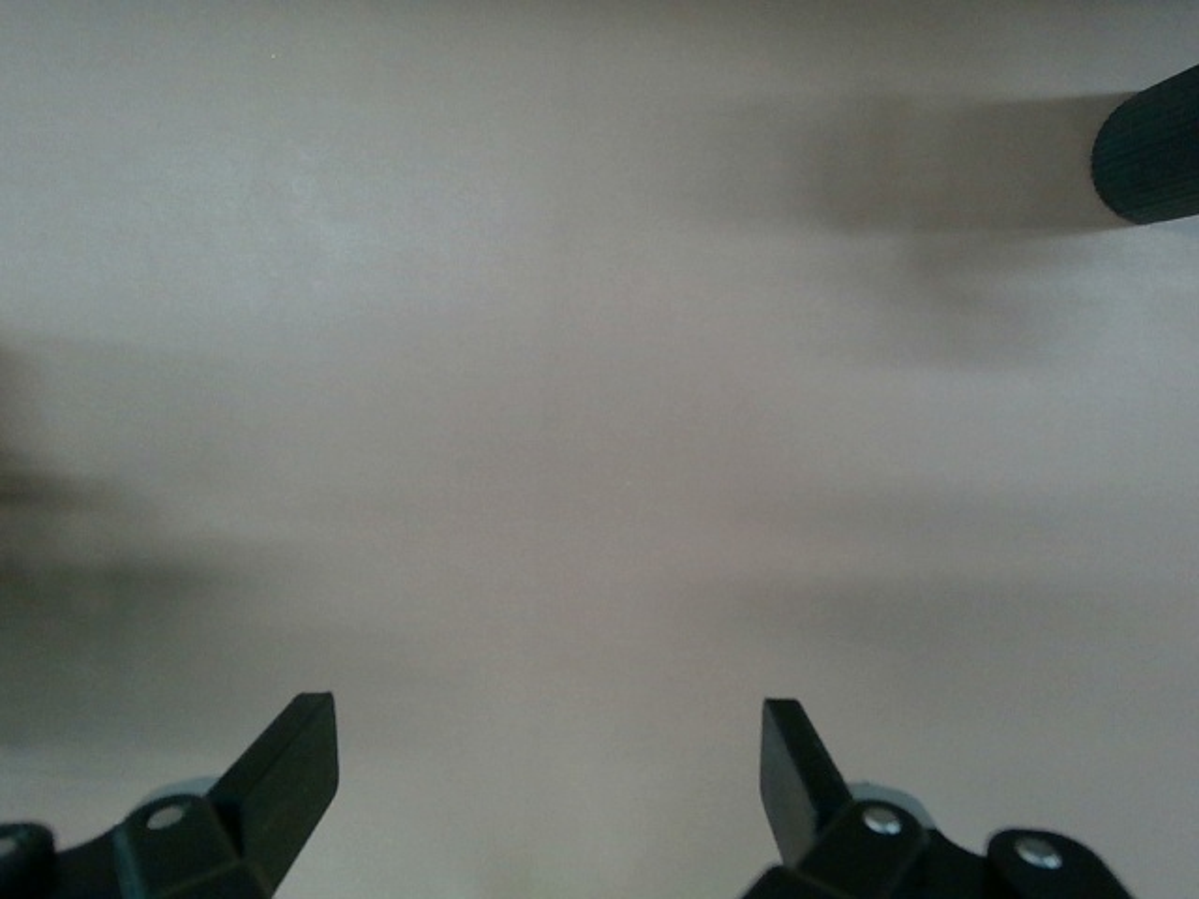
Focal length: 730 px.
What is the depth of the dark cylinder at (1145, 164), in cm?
48.5
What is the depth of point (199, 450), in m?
0.591
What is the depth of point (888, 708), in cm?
61.7
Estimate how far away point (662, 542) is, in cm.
59.5
